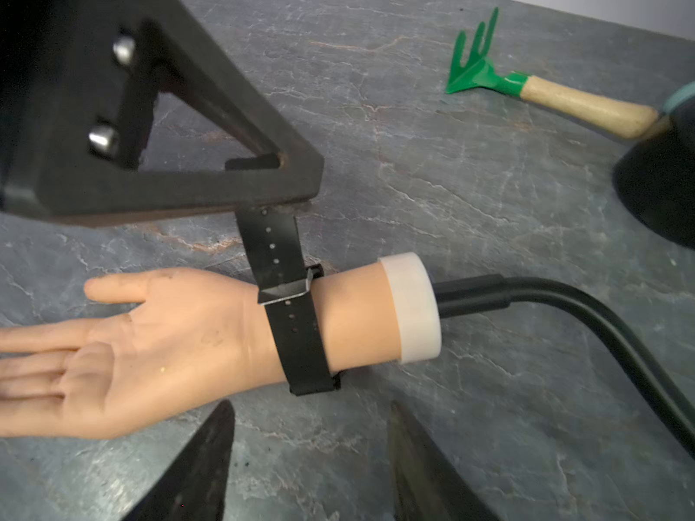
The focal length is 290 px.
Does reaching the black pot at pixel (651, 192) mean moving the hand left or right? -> right
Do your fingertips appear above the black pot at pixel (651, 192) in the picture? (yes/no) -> no
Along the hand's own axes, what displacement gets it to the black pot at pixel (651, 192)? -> right: 223mm, up: 37mm, forward: 126mm
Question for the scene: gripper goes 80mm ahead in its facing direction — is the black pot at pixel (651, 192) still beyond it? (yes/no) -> yes
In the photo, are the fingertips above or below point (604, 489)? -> above
